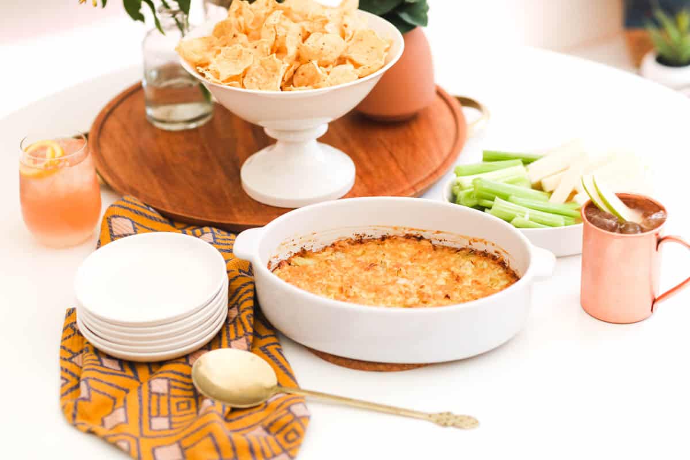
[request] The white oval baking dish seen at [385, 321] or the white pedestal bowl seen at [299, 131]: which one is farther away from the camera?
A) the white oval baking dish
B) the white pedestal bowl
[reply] B
